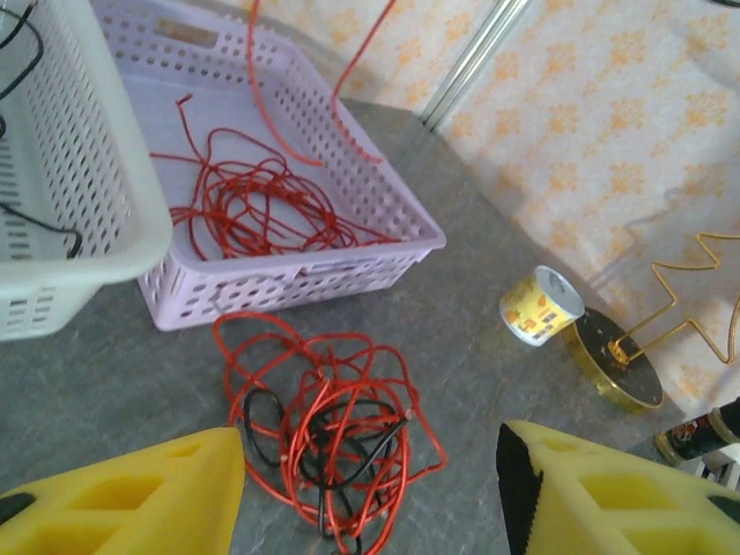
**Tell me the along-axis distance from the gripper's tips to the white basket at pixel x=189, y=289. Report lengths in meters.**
0.172

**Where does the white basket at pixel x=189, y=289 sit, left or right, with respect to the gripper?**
left

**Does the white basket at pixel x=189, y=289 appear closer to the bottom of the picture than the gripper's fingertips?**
no

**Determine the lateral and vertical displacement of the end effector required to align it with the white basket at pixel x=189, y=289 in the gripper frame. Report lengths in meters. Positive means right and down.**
(-0.109, 0.053)

